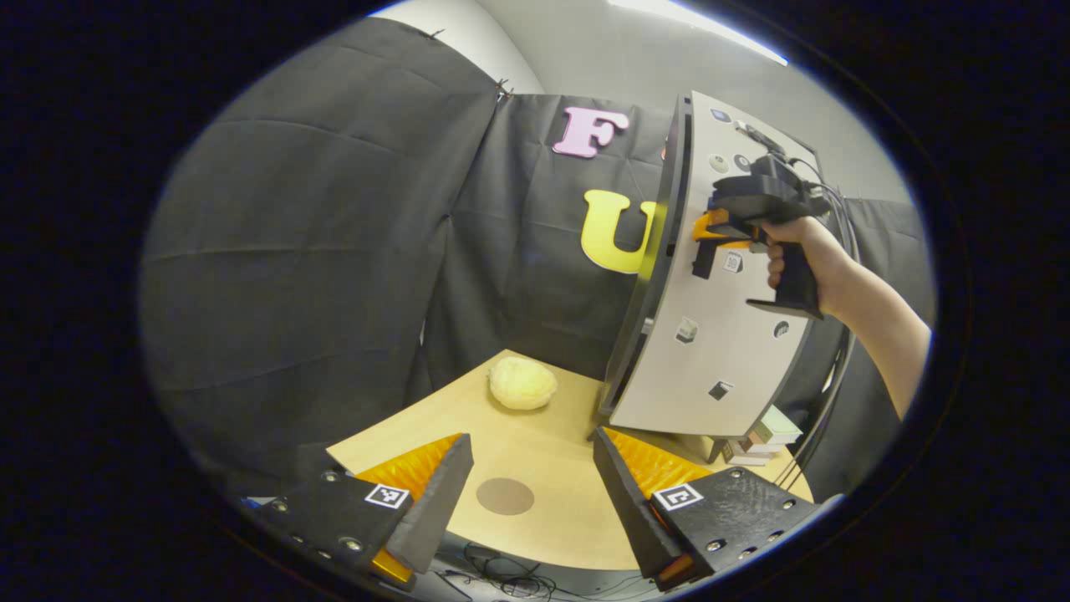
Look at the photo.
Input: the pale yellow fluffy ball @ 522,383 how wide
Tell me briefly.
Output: My estimate is 189 mm.
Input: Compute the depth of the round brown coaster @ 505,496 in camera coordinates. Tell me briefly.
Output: The camera is 375 mm from the round brown coaster @ 505,496.
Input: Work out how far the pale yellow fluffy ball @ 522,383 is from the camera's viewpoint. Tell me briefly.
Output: I'd estimate 662 mm.
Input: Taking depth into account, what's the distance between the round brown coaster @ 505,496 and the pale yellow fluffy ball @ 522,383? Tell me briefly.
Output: It's about 337 mm.
